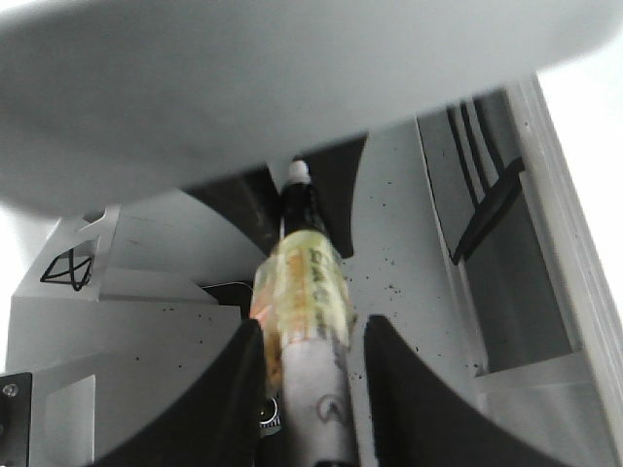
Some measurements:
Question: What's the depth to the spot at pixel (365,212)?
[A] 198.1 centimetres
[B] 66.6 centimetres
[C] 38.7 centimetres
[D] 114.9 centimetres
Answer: [D]

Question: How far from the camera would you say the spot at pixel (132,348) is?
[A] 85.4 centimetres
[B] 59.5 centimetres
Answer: [B]

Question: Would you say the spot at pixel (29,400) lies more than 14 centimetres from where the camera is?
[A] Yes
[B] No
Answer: [A]

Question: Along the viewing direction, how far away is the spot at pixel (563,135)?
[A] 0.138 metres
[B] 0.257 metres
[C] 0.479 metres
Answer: [B]

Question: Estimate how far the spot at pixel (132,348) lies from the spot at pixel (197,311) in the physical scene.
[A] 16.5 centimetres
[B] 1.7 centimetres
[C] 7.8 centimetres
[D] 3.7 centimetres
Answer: [A]

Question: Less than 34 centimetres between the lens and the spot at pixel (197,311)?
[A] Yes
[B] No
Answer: [B]

